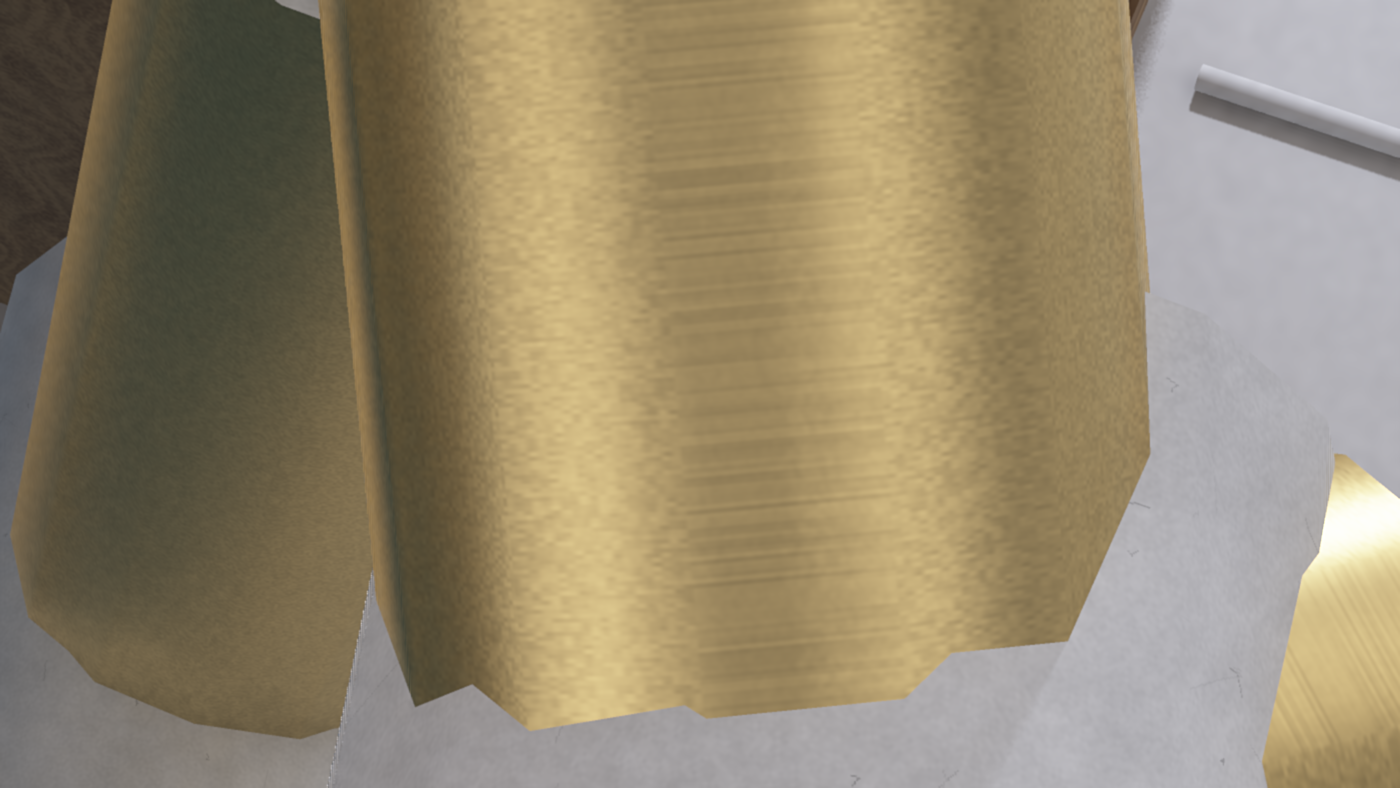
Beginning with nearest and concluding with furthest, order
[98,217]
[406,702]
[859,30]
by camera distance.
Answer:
[859,30] → [406,702] → [98,217]

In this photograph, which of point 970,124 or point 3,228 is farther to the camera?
point 3,228

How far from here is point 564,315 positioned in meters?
0.32

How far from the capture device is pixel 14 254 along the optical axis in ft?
2.65

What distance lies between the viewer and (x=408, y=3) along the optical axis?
32.9cm

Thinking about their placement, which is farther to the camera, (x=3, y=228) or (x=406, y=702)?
(x=3, y=228)

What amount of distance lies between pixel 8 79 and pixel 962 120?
44.9cm

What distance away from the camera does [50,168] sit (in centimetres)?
76.2

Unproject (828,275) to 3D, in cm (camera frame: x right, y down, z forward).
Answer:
(1.2, -1.1, 31.8)

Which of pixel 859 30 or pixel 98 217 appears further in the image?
pixel 98 217

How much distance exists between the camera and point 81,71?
71.8cm

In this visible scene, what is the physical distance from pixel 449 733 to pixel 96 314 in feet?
0.60

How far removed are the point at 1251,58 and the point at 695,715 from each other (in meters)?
0.57

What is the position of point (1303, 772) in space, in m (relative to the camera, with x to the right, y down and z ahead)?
(0.061, 0.038, 0.344)

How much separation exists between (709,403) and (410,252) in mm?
36

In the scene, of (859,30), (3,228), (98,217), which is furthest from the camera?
(3,228)

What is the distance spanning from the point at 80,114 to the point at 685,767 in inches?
17.56

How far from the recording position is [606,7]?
0.32 metres

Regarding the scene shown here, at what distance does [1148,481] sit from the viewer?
34.2cm

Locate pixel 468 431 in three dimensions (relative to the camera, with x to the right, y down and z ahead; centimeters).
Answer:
(-2.2, 0.4, 33.0)

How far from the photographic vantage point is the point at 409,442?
1.109ft

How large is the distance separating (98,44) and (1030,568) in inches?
16.45

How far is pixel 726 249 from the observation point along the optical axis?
317 mm
